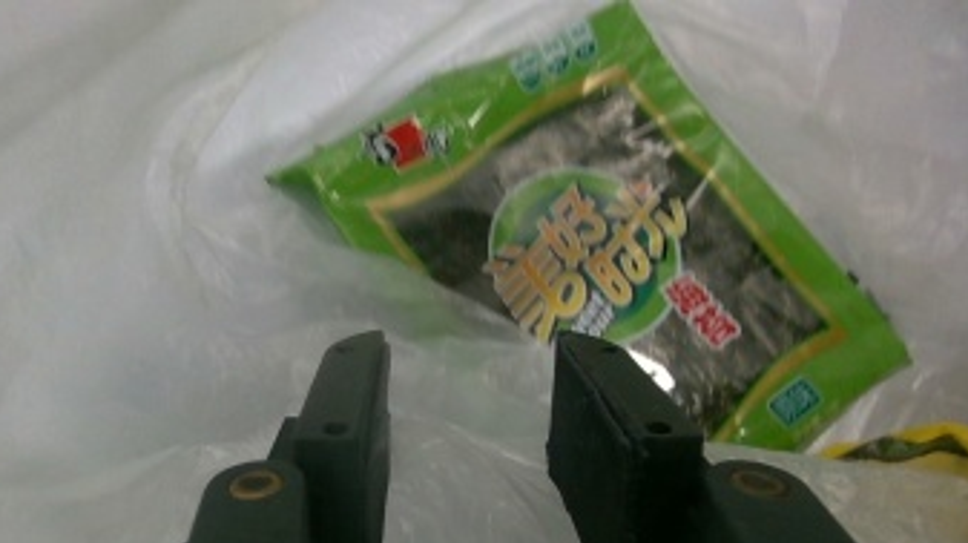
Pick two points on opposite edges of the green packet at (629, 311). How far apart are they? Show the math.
Real span ≈ 11.8 cm
Edge pixels: (438, 78), (735, 440)
Span in the image = √((735 - 438)² + (440 - 78)²) = 468 px
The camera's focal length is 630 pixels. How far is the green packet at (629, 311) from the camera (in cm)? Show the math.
Distance from the camera = focal length · real span / span in the image = 630 · 11.8 / 468 = 15.9 cm
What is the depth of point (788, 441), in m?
0.14
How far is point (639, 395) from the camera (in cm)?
8.3
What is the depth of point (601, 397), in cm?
8.3
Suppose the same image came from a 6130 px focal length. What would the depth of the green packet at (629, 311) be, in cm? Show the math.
Distance from the camera = focal length · real span / span in the image = 6130 · 11.8 / 468 = 154.6 cm
